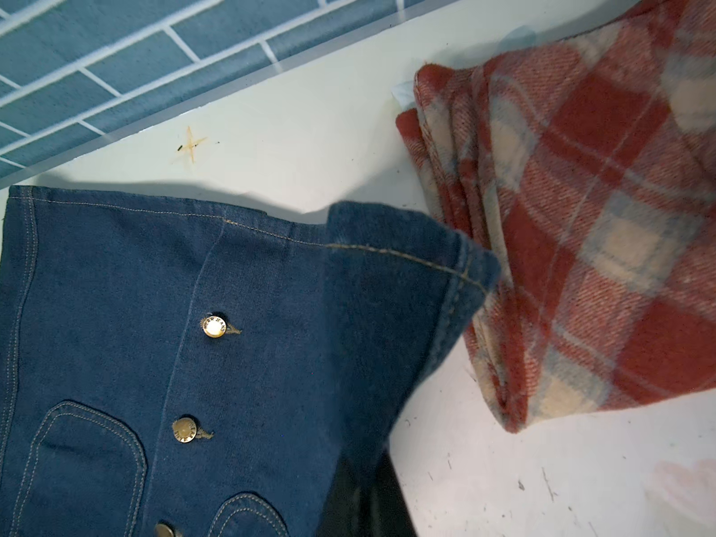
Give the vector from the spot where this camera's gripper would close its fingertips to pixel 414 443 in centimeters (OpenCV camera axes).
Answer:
(3.9, 5.7, 10.9)

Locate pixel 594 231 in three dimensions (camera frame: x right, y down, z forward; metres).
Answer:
(0.130, -0.019, 0.166)

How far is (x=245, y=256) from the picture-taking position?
0.23 metres

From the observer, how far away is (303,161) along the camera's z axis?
0.26m

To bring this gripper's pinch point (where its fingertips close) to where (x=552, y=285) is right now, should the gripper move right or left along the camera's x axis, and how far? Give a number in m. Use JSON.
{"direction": "right", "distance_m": 0.103}

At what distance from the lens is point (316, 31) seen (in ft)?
0.93

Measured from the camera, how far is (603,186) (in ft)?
0.55

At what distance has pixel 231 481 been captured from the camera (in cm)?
20.8

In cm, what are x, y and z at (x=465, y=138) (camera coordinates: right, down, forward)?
(6.6, -7.3, 18.6)

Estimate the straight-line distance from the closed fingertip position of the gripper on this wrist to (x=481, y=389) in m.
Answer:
0.13

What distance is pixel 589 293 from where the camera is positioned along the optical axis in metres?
0.17

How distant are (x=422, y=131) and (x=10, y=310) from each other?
0.39 meters

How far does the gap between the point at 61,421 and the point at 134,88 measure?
29.1 cm

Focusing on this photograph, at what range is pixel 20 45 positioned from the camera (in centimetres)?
25.1

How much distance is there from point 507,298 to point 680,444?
13.3 cm

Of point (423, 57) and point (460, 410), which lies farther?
point (423, 57)

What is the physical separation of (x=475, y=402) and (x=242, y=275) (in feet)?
0.61

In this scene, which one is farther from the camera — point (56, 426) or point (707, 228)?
point (56, 426)

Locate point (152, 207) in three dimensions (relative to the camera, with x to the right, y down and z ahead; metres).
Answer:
(-0.176, -0.048, 0.262)

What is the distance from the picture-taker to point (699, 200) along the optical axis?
151mm

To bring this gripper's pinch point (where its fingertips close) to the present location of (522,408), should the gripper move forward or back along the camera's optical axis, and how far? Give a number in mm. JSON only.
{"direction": "forward", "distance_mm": 62}

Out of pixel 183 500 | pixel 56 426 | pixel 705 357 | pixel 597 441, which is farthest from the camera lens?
pixel 56 426

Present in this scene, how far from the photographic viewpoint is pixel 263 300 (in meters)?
0.22

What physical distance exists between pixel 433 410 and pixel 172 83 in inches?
14.37

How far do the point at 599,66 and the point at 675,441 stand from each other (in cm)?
20.5

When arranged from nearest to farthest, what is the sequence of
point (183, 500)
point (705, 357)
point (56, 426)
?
point (705, 357)
point (183, 500)
point (56, 426)

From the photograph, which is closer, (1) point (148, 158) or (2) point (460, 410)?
(2) point (460, 410)
